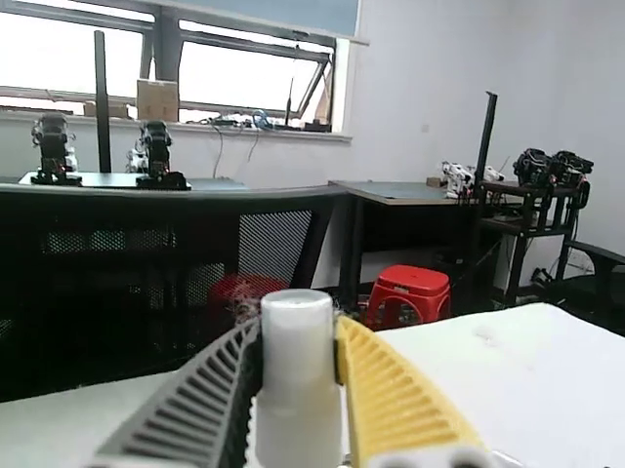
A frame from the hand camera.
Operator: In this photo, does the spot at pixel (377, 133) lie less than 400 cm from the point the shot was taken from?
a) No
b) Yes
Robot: b
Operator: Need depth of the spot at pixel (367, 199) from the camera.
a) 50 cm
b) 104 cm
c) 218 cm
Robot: c
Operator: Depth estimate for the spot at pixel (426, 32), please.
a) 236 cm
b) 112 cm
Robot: a
